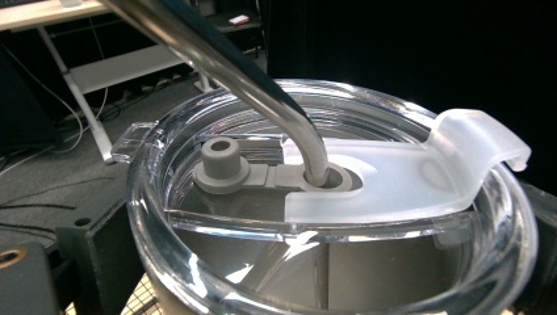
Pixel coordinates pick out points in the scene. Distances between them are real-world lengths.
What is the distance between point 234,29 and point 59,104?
3.766 ft

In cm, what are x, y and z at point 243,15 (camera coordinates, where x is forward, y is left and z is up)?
(199.5, 24.6, 100.3)

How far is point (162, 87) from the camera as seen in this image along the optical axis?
2.15 metres

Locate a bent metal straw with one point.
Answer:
(217, 59)

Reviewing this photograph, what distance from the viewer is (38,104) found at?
1385 mm

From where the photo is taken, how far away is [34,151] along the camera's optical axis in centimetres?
166.1

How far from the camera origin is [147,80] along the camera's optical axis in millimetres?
2061

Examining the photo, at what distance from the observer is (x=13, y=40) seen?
142.0 cm

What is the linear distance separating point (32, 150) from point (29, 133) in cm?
24.0

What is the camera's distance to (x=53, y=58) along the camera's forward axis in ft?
5.06

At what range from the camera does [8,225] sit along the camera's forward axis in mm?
1266

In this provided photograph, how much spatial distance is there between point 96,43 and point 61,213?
3.113 ft

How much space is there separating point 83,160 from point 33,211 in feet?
1.17

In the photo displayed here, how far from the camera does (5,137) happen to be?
59.30 inches

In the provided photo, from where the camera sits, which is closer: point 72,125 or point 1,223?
point 1,223

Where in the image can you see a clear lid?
(329, 197)

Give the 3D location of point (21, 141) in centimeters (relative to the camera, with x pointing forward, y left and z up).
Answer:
(152.6, 138.6, 9.0)
